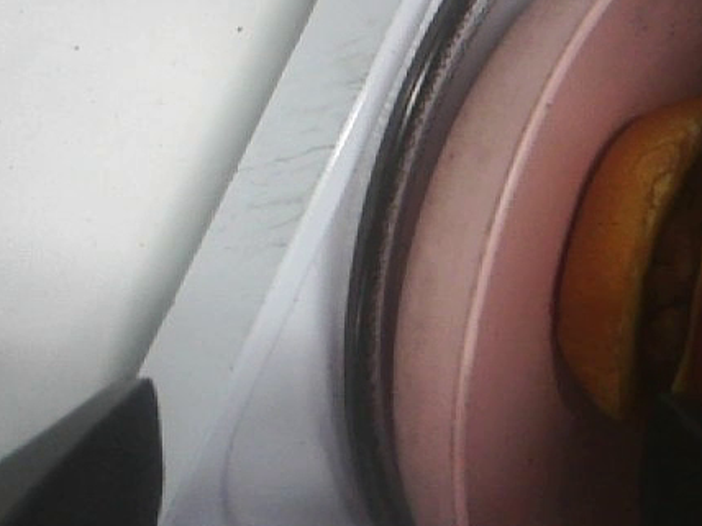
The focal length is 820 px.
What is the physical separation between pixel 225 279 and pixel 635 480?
6.54 inches

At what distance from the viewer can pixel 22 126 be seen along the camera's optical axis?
0.581 feet

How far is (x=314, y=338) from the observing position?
193mm

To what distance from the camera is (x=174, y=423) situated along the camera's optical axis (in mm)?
185

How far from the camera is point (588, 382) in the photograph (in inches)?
9.54

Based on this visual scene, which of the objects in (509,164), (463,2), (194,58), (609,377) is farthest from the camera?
(609,377)

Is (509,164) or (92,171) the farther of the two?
(92,171)

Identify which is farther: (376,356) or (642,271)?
(642,271)

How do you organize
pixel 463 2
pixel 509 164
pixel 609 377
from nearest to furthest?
1. pixel 509 164
2. pixel 463 2
3. pixel 609 377

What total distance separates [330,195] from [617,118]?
0.347ft

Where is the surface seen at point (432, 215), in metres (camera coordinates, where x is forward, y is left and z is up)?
(0.172, -0.017, 0.010)

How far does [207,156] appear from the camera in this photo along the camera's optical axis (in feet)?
0.688

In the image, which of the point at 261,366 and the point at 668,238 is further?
the point at 668,238

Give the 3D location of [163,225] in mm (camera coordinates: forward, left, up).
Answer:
(207, 46, 9)

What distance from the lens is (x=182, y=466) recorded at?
0.592 ft

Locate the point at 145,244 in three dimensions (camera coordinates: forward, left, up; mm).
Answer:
(205, 50, 5)

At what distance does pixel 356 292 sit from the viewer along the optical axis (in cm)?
18.8

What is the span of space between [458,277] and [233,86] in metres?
0.084

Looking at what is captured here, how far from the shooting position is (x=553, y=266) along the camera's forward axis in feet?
0.774

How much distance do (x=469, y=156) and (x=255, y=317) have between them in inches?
2.27

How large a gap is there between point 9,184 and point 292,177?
59 millimetres

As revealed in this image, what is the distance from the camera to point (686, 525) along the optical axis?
0.109 meters

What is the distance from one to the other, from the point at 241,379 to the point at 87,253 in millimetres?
48
